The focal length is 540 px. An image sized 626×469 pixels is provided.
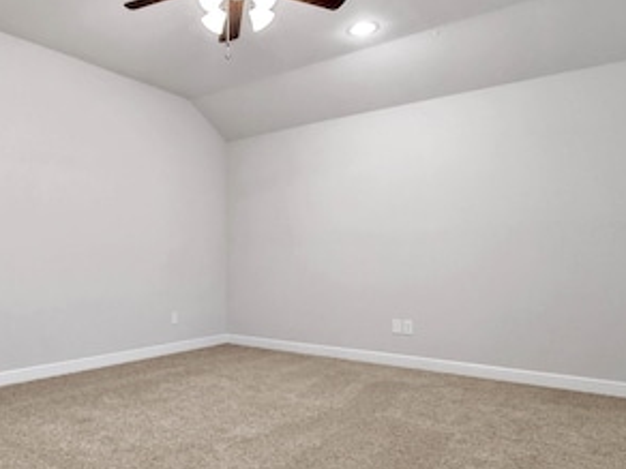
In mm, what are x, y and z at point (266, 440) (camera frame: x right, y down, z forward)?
(-261, 1077, 2800)

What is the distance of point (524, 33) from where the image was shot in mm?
4250

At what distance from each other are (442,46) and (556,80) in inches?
33.7

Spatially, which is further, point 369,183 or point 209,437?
point 369,183

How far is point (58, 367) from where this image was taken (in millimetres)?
3953

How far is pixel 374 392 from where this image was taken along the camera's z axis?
13.0 feet

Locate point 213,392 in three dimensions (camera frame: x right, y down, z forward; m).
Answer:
(-0.72, 1.12, 3.69)

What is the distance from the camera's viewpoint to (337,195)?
5416mm

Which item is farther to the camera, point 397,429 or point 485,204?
point 485,204

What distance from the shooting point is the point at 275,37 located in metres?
4.21

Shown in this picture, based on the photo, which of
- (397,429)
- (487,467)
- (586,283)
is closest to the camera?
(487,467)

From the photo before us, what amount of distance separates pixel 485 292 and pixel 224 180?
9.24ft

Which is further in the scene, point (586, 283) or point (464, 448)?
point (586, 283)

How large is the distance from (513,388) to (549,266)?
94 cm

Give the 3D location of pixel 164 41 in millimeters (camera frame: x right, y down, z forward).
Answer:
(-1171, -1479, 4092)

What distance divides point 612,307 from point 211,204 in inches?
138

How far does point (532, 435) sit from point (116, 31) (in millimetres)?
3666

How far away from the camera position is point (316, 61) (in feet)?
15.4

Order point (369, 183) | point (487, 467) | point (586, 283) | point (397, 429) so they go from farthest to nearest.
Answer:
1. point (369, 183)
2. point (586, 283)
3. point (397, 429)
4. point (487, 467)

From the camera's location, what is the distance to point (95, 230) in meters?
4.38

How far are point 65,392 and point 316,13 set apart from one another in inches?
123

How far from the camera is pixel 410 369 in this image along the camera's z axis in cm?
492

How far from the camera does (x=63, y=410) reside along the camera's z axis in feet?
9.96
